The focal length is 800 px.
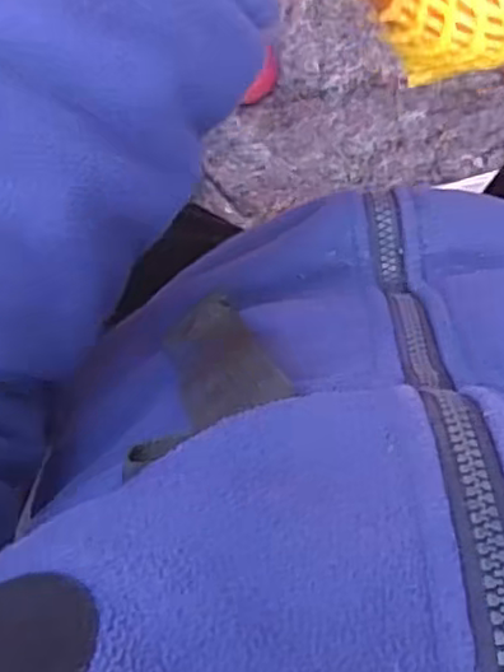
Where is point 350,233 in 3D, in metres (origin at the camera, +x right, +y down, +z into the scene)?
(0.042, -0.044, 0.332)

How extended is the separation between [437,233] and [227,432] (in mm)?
157

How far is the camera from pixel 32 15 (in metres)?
0.213

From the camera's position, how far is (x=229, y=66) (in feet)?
0.805

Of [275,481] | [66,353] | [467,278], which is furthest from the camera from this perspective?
[467,278]

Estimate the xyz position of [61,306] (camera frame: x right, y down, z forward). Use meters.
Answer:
(-0.060, -0.010, 0.256)

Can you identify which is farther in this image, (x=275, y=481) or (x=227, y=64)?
(x=227, y=64)

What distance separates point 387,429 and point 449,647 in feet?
0.177

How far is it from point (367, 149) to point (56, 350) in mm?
611

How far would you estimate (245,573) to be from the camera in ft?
0.540

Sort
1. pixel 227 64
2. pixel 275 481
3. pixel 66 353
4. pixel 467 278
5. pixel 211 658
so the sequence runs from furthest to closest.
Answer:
pixel 467 278 → pixel 66 353 → pixel 227 64 → pixel 275 481 → pixel 211 658

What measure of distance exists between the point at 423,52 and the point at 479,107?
53.1 cm

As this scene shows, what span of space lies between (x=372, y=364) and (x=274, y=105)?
63.2 centimetres

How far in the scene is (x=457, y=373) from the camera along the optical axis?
241 millimetres

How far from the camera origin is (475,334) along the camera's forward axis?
0.879 feet

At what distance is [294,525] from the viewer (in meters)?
0.171

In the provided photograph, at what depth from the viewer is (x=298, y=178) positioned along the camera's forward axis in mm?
830

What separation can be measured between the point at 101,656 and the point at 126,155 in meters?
0.139

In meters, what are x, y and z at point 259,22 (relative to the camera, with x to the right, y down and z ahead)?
(0.002, -0.098, 0.242)

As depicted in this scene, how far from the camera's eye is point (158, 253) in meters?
0.439

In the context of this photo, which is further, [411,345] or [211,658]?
[411,345]

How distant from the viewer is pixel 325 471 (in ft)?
0.592

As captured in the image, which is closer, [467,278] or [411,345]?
[411,345]
